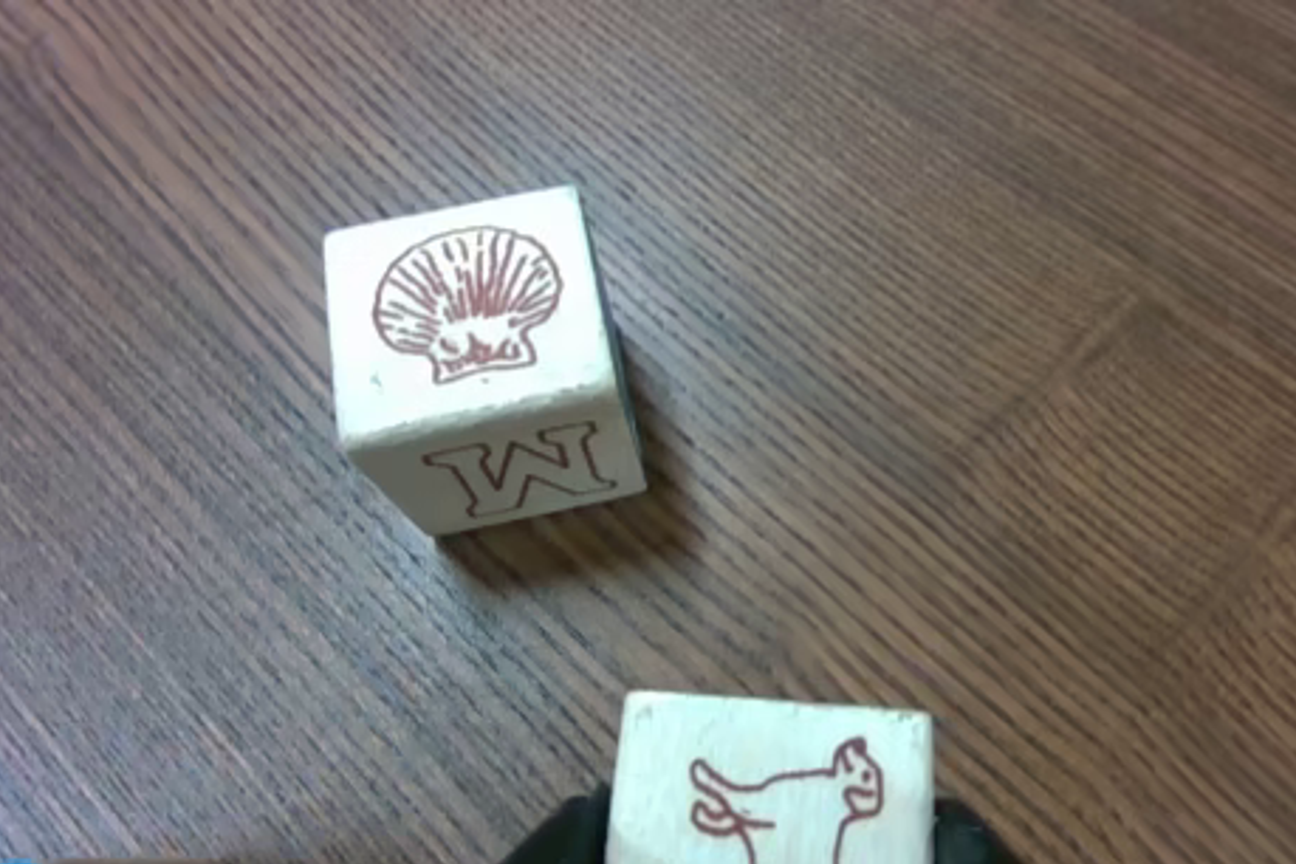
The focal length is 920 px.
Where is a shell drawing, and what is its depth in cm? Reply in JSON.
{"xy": [472, 286], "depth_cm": 10.3}
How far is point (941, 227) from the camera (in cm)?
14.4
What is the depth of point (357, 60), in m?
0.156
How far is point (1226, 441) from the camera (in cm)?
13.0
